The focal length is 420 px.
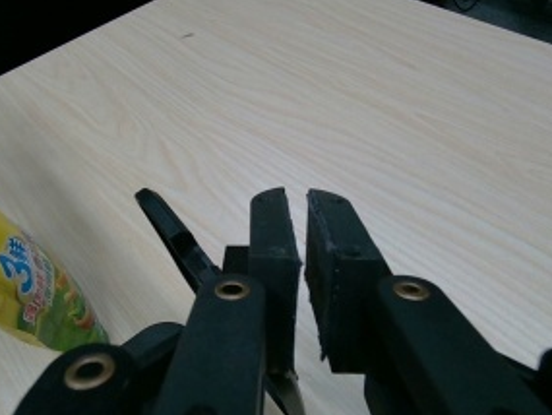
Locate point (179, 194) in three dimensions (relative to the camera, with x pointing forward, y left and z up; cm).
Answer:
(33.0, 7.7, 1.0)

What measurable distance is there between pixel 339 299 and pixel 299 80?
36.0 centimetres

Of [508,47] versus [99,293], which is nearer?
[99,293]

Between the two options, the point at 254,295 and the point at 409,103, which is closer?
the point at 254,295

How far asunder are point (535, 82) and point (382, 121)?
14.7cm

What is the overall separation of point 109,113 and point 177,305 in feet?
0.73

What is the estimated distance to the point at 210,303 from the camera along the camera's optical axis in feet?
0.22

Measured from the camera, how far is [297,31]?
1.516 ft

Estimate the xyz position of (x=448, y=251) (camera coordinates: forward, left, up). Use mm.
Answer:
(284, -114, -29)

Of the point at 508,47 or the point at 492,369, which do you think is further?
the point at 508,47

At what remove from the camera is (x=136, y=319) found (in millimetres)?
269

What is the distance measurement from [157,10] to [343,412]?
19.52 inches

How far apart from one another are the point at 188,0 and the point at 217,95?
206mm

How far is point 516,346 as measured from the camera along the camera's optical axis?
245mm

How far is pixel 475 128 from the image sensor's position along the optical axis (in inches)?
13.84

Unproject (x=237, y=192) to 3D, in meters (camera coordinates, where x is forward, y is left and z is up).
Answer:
(0.327, 0.031, 0.011)

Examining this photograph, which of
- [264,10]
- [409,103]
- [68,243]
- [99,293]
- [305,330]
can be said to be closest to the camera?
[305,330]

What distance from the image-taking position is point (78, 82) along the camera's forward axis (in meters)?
0.44

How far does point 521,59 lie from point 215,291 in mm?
442

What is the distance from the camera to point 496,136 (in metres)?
0.34

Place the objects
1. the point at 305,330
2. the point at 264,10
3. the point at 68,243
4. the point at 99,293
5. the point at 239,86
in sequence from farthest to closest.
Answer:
1. the point at 264,10
2. the point at 239,86
3. the point at 68,243
4. the point at 99,293
5. the point at 305,330

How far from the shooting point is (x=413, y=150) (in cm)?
34.1

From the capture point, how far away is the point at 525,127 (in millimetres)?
349
